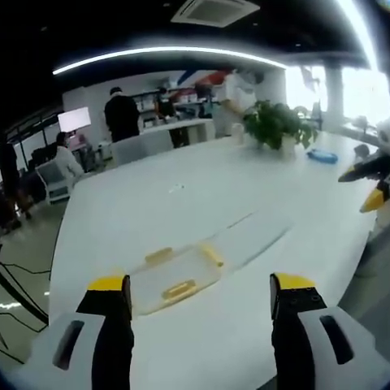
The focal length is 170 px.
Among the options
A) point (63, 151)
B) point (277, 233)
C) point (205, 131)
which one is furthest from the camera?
point (205, 131)

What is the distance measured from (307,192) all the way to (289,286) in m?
0.512

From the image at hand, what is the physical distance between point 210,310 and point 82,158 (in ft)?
10.615

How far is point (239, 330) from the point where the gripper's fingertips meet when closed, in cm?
17.7

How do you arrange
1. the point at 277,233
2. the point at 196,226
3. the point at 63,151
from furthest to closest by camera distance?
the point at 63,151 → the point at 196,226 → the point at 277,233

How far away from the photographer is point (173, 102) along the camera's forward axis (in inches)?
174.76

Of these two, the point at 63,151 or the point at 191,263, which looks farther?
the point at 63,151

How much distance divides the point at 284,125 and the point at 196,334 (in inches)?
33.60

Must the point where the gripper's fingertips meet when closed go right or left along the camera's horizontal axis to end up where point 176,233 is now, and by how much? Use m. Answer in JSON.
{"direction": "left", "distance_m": 0.046}

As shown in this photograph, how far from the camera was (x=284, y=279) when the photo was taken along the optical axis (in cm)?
9.5

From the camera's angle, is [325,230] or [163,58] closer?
[325,230]

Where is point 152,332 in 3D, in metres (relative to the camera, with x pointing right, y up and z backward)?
(-0.069, -0.217, -0.202)

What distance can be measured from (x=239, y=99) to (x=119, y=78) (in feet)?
13.659

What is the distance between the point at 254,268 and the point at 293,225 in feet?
0.544

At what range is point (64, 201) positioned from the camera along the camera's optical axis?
1.699m

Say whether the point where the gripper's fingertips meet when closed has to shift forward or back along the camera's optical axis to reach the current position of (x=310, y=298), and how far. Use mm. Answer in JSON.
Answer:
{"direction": "back", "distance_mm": 58}

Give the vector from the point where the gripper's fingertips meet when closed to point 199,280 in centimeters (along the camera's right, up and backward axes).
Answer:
(0.6, -10.6, -16.3)

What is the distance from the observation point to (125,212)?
532 millimetres

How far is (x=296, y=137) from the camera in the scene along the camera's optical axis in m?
0.727

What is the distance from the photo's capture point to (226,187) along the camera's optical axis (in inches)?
23.18

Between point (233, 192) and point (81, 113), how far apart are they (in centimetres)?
293.3

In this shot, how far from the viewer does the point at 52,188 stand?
154.3cm

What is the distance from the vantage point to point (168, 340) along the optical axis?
190mm

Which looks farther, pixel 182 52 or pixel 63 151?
pixel 182 52

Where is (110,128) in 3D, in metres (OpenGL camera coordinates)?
(-1.170, 0.905, -2.038)

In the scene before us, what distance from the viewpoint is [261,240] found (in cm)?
35.1

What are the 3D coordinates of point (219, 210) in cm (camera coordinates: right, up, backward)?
(6.6, -4.4, -47.4)
